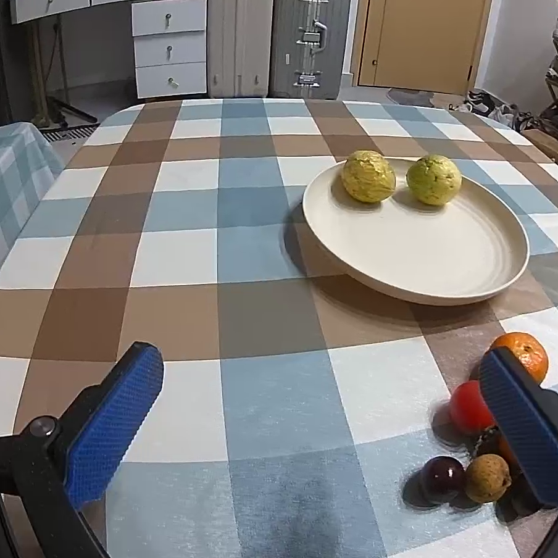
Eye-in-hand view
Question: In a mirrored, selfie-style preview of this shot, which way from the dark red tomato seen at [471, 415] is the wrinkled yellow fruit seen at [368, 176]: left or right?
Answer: right

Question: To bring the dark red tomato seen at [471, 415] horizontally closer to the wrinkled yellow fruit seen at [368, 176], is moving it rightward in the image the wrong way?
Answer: yes

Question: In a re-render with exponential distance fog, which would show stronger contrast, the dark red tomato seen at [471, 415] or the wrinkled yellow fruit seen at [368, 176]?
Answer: the dark red tomato

